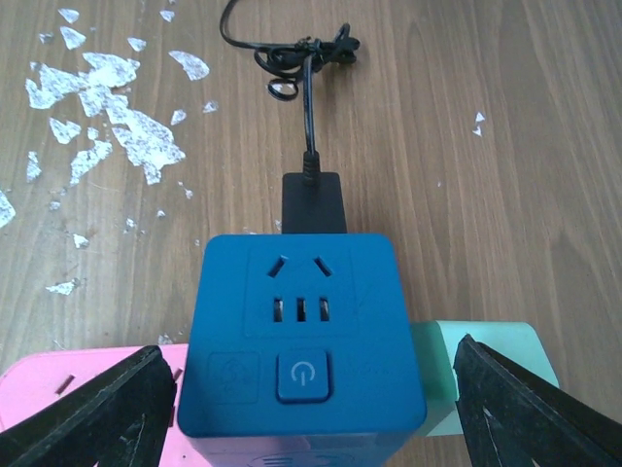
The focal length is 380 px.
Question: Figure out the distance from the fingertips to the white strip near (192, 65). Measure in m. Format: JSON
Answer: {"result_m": 0.199}

